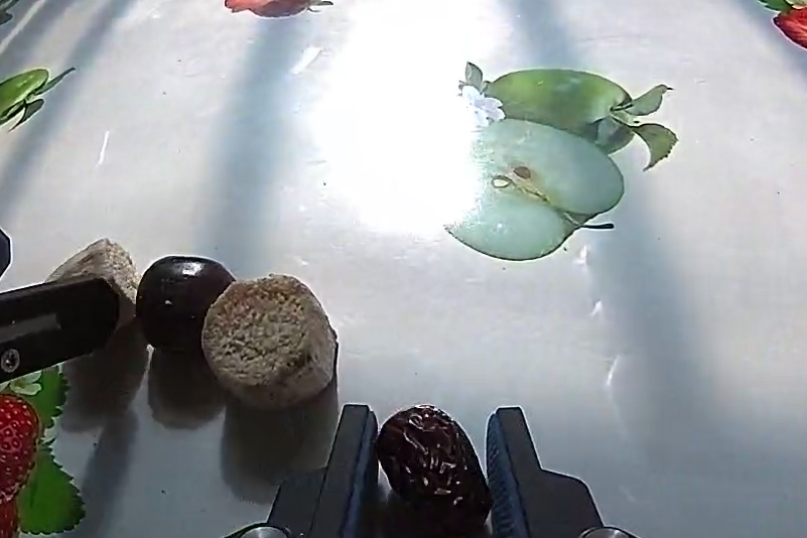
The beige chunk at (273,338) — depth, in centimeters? Close to 12.9 centimeters.
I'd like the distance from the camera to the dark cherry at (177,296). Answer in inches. Close to 5.5 inches.
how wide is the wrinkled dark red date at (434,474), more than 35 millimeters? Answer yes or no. no
